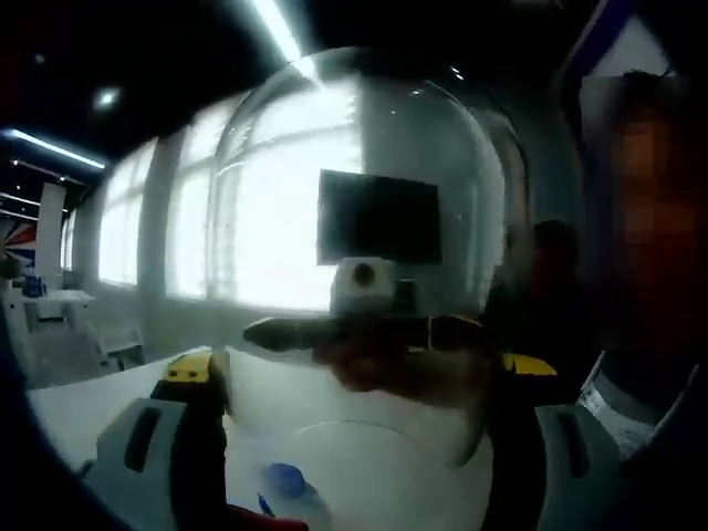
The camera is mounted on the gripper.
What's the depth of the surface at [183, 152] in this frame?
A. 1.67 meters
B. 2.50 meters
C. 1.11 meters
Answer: A
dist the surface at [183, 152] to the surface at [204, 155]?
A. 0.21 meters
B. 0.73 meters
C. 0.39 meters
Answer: C
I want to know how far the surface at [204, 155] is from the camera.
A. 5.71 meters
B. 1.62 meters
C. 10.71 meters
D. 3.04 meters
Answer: B
